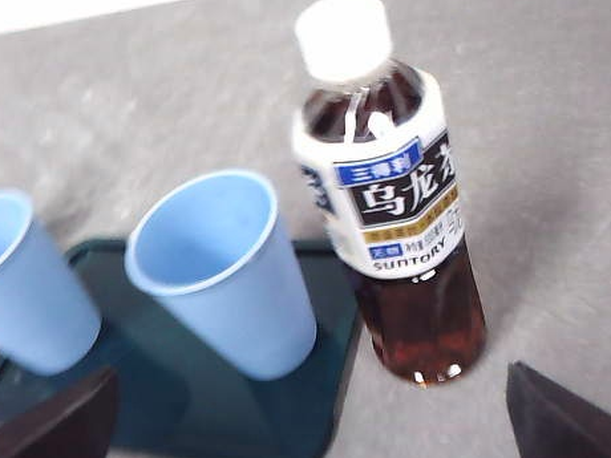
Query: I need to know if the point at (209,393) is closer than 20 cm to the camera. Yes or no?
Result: No
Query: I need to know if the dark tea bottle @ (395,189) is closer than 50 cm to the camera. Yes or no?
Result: Yes
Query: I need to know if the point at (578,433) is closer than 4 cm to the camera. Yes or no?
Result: No
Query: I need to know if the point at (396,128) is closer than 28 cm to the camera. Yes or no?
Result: Yes
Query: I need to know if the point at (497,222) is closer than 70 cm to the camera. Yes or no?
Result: Yes
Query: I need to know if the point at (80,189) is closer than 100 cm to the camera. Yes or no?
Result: Yes
